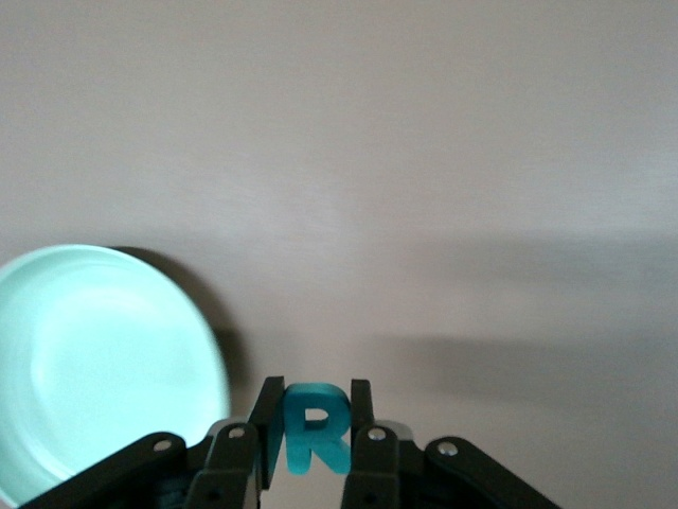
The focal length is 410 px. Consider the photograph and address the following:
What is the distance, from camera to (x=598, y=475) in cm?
25.7

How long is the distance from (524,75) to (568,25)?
3.8 centimetres

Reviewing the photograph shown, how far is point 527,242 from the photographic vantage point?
256mm

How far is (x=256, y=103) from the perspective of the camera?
10.82 inches

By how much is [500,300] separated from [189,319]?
0.203 metres

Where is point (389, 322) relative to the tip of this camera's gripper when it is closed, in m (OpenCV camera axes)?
(0.041, -0.020, 0.105)

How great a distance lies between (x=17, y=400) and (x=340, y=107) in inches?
12.42

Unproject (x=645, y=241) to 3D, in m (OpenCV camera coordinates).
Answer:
(0.184, -0.011, 0.247)

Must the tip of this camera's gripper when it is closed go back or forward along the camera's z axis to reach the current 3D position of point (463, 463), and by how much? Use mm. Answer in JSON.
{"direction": "back", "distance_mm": 61}

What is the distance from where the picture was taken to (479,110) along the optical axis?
0.256m

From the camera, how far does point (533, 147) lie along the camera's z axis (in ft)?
0.830

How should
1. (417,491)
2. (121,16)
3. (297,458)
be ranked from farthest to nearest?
(121,16) → (297,458) → (417,491)

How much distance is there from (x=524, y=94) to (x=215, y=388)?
27.0 cm

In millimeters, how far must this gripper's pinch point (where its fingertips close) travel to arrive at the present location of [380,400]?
118

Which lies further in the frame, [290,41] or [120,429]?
[120,429]

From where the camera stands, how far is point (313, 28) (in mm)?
268

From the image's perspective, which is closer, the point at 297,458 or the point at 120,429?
the point at 297,458

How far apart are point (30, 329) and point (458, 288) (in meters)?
0.307

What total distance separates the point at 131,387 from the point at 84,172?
0.158 meters

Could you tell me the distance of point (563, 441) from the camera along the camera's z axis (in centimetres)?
25.8

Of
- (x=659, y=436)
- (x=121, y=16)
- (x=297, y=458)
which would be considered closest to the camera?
(x=297, y=458)

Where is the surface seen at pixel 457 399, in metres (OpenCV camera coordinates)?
(0.075, 0.091, 0.266)

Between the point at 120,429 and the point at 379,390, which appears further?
the point at 120,429

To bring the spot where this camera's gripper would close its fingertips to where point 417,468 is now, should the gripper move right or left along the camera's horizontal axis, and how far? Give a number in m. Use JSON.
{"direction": "right", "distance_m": 0.031}

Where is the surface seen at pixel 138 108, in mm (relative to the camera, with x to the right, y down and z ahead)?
(-143, -106, 286)

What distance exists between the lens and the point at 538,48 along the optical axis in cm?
25.0

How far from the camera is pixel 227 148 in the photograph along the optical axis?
0.279 m
